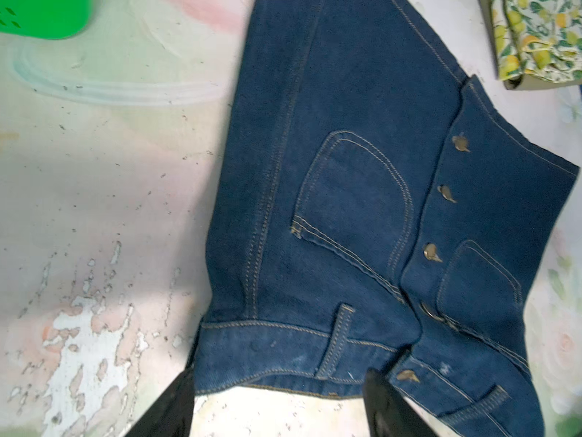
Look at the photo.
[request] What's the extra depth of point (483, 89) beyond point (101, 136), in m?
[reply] 0.169 m behind.
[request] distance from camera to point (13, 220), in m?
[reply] Approximately 0.154 m.
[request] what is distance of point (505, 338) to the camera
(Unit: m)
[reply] It's 0.286 m away.
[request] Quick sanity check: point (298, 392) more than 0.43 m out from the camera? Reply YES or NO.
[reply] NO
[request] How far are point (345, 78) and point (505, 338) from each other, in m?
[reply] My estimate is 0.325 m.
